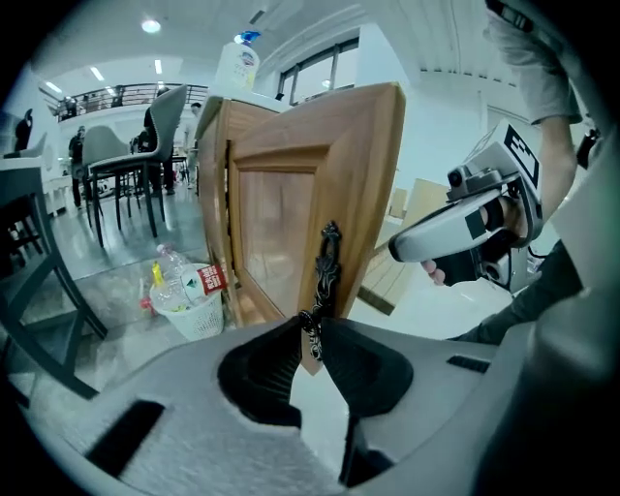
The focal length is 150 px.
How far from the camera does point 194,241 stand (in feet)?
2.137

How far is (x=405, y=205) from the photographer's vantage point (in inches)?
85.15

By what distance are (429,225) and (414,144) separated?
2.834 m

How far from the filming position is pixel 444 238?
8.8 centimetres

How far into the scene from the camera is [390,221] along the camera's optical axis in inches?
90.64

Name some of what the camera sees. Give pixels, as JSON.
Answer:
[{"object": "black ornate handle", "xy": [329, 261]}]

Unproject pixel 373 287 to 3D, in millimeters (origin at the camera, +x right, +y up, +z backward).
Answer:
(409, -266, -870)

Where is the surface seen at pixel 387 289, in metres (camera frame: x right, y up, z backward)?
(0.507, -0.281, -0.856)

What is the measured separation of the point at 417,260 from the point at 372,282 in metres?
0.906

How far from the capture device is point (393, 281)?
3.065ft

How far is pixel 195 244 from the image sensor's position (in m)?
0.628

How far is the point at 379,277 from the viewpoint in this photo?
0.966m

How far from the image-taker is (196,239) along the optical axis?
0.669 m
